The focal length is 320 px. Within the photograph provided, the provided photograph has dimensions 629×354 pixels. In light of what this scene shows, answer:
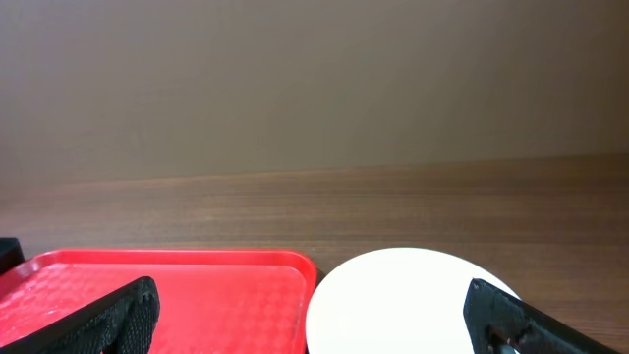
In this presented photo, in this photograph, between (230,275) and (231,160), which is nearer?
(230,275)

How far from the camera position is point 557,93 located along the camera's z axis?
52.3cm

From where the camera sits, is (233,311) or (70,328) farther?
(233,311)

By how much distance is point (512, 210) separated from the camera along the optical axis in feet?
1.444

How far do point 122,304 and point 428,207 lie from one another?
449 mm

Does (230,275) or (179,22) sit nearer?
(230,275)

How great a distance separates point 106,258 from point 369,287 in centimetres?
35.0

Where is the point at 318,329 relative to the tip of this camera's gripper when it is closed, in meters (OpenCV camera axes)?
(0.007, 0.100, 0.182)

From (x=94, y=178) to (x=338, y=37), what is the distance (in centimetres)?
61.7

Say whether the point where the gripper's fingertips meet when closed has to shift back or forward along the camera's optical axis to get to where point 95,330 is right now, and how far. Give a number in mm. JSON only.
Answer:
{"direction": "back", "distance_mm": 27}

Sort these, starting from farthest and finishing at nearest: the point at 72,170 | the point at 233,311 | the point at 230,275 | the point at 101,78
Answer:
the point at 72,170 > the point at 101,78 > the point at 230,275 > the point at 233,311

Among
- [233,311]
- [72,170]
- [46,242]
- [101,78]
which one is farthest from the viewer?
[72,170]

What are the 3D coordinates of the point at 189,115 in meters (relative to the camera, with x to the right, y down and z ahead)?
(-0.239, -0.118, 0.622)

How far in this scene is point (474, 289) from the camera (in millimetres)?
90

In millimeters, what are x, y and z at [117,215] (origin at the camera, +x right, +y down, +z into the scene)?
(-337, 70, 549)

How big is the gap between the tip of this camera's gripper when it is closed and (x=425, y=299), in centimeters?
26.2

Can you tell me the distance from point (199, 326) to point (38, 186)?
655 millimetres

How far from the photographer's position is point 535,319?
68mm

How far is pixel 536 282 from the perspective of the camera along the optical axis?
1.065 feet

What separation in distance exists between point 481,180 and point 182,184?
554 mm

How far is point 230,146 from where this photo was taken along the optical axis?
2.098 feet

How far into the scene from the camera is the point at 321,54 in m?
0.541

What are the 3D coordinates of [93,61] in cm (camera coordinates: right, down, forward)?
(-41.1, -21.6, 59.6)

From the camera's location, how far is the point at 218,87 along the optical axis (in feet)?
1.933

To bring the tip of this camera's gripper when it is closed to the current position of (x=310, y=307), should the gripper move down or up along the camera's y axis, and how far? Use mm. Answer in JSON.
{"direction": "down", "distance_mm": 85}

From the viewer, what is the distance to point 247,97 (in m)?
0.591

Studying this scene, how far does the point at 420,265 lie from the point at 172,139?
532mm
